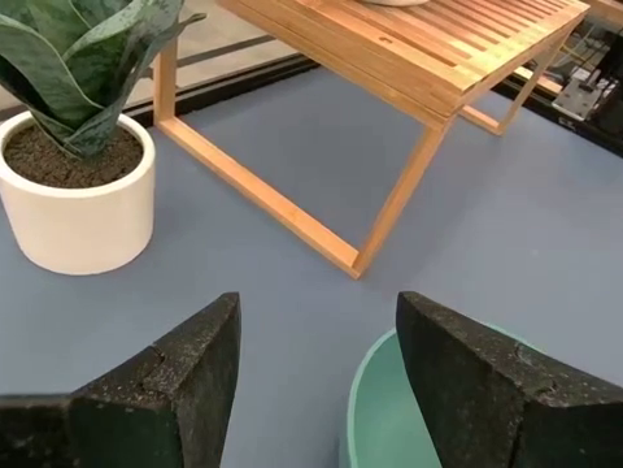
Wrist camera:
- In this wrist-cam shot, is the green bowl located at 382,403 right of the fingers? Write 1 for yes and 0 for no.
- 1
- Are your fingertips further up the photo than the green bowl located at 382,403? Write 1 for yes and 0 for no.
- 1.
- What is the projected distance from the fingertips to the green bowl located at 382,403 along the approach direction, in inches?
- 3.9 inches from the fingertips.
